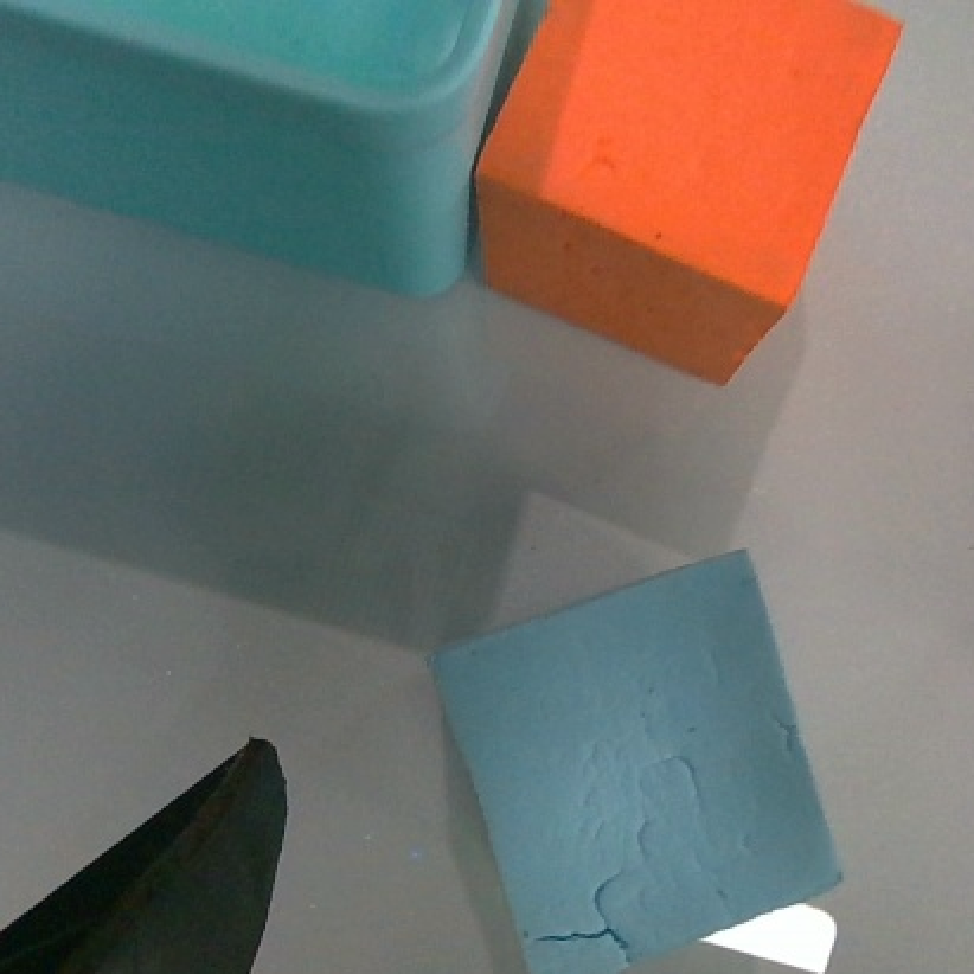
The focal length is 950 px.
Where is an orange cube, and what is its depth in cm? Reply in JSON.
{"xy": [671, 141], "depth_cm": 16.8}
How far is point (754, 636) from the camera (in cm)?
16.3
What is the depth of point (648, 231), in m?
0.167
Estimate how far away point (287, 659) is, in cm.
21.7
